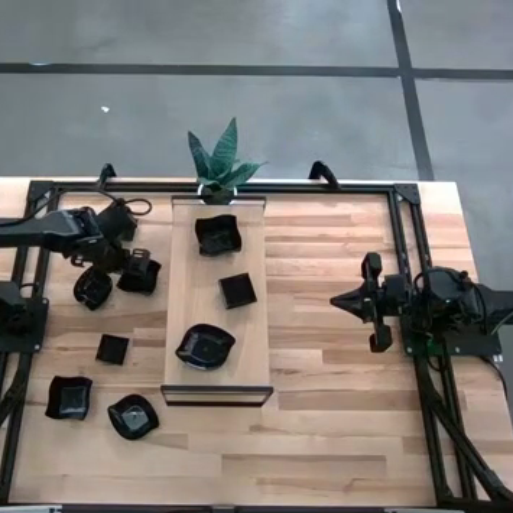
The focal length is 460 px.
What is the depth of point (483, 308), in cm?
84.6
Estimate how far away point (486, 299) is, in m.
0.854
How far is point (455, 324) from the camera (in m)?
0.900
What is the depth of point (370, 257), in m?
0.892
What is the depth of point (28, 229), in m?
0.774
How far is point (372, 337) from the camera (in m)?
0.881
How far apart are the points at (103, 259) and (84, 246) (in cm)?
9.4
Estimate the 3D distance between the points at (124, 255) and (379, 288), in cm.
52.9
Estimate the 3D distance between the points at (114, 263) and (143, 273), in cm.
7.0
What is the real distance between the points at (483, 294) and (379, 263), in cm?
19.5
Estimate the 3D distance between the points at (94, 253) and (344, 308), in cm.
50.1
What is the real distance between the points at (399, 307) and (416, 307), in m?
0.074
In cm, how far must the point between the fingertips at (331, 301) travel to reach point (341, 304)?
2.1
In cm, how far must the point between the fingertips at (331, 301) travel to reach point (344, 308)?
2.8
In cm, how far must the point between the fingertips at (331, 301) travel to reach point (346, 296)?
2.8
